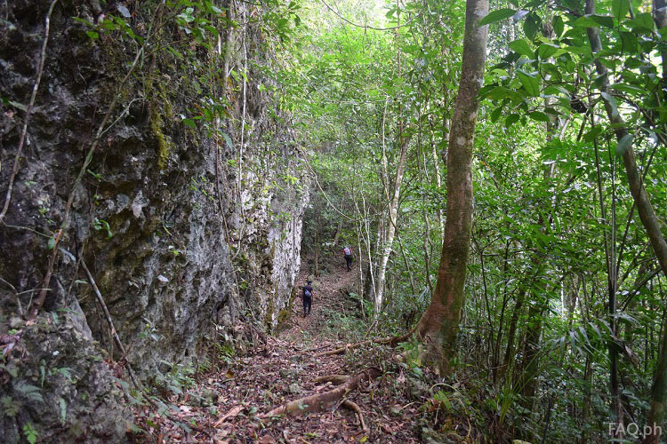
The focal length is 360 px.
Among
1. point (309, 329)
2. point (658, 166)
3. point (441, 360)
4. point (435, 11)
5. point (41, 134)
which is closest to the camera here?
point (41, 134)

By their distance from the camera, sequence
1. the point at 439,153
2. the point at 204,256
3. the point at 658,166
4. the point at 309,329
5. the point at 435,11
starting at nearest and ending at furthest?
the point at 658,166 → the point at 204,256 → the point at 435,11 → the point at 439,153 → the point at 309,329

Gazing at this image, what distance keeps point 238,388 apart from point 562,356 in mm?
3683

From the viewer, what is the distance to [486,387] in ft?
12.9

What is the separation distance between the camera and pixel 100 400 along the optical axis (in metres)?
2.51

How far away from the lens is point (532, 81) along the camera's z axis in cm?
206

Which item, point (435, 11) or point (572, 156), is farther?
point (435, 11)

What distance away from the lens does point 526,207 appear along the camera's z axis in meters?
4.18

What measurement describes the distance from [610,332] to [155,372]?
4.10 meters

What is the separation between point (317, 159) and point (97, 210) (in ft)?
40.8

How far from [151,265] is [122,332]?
0.75 meters

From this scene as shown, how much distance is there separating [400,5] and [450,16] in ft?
12.9

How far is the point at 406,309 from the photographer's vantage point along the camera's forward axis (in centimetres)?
746

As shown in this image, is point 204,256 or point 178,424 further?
point 204,256

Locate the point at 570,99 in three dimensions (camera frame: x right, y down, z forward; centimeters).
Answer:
(162, -84, 246)

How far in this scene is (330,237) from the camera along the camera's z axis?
77.1 feet

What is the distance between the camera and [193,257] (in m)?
4.77

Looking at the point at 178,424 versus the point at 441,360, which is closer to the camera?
the point at 178,424

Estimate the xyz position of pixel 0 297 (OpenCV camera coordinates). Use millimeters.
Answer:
(-2045, 461, 2213)

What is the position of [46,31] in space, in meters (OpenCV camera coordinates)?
(-1.98, -1.32, 2.49)

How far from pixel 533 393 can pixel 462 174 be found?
325 cm

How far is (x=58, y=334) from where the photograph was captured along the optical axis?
7.87ft

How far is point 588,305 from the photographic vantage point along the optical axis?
3.85m
